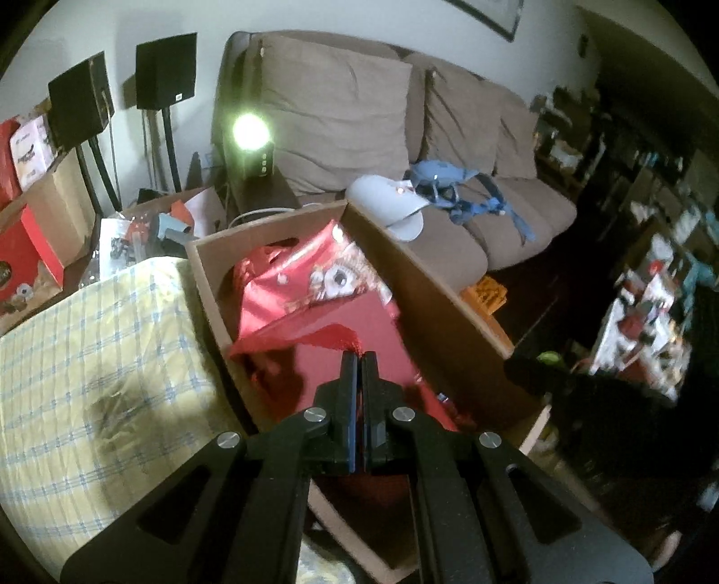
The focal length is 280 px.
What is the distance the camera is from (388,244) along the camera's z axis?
353 mm

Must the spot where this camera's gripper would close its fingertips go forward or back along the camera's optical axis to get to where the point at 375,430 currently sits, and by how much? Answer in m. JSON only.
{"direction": "back", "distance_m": 0.058}

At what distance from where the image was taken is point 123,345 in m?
0.214

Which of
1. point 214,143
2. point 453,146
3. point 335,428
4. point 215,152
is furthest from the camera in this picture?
point 453,146

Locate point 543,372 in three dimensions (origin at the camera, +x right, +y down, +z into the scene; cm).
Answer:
(10.7, 4.9, 12.9)

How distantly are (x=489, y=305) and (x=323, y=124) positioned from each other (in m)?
0.891

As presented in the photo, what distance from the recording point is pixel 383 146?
0.834 metres

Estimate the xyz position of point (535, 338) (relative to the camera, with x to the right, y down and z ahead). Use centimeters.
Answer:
(85.8, 24.2, 112.2)

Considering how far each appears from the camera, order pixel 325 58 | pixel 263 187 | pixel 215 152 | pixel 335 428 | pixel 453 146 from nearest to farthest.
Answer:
pixel 335 428
pixel 263 187
pixel 325 58
pixel 215 152
pixel 453 146

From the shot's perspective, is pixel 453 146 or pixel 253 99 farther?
pixel 453 146

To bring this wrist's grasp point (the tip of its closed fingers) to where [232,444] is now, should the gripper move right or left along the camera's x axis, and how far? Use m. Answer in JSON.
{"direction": "left", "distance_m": 0.035}

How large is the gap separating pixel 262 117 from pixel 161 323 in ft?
2.158

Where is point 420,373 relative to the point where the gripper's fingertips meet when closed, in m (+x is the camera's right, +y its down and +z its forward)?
(0.081, 0.074, 0.205)

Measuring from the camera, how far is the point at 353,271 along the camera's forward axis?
13.50 inches

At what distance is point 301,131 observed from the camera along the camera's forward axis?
2.190 feet

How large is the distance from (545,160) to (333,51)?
1618mm

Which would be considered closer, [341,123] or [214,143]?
[341,123]

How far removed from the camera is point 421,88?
0.898 m

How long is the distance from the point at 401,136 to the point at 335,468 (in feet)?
3.402

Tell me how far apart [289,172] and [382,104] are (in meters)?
0.410

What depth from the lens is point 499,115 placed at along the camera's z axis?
3.671 feet

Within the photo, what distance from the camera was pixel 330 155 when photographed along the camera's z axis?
0.730 meters

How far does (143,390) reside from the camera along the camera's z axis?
193mm

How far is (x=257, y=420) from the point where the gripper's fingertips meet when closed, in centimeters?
10.1

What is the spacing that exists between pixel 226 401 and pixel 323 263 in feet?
0.609

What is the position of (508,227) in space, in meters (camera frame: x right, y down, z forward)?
(0.551, -0.223, 0.883)

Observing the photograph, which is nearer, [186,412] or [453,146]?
[186,412]
